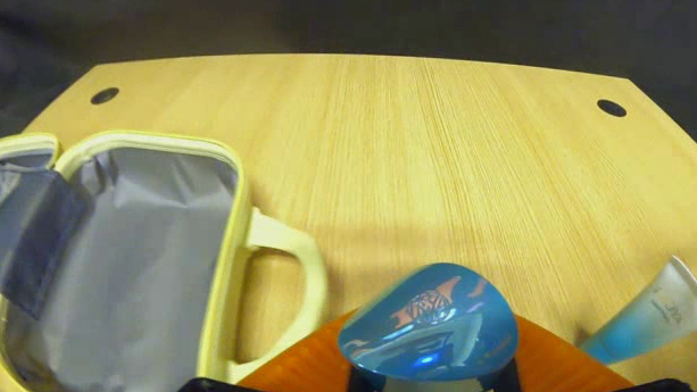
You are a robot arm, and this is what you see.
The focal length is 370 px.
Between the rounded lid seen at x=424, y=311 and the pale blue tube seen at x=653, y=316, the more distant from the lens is the pale blue tube.
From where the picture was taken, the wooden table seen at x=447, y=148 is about 0.423 m away.
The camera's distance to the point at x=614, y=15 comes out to 0.435 m.
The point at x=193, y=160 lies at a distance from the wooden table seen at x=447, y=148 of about 0.287 m.
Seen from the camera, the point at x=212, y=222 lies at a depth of 0.333 m.
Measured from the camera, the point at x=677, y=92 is 0.531 m away.
